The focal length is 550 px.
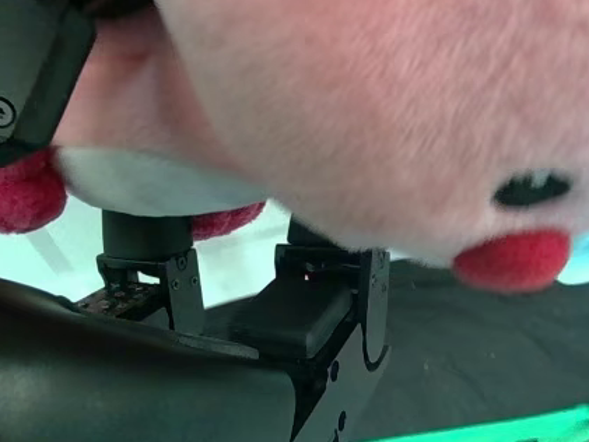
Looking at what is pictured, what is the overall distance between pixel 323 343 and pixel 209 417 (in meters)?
0.054

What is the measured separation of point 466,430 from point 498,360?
109mm

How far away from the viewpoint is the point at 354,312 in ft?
0.447

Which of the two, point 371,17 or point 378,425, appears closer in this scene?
point 371,17

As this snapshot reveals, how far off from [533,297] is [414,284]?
18.4cm

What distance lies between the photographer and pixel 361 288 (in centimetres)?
13.7

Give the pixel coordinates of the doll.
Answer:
[445, 69]

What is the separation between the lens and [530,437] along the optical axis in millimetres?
832

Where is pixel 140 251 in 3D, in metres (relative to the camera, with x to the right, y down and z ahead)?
(-0.036, 0.007, 0.131)

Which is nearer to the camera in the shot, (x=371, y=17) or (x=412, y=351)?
(x=371, y=17)

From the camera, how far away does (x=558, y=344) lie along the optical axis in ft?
2.565

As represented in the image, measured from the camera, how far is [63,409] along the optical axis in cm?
5.5

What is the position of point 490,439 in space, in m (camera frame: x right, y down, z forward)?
(0.285, 0.319, 0.782)

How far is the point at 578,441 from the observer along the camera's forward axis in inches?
40.22

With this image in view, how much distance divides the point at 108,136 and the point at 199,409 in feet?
0.132

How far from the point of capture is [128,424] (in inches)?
2.40

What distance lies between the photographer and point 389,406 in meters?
0.714
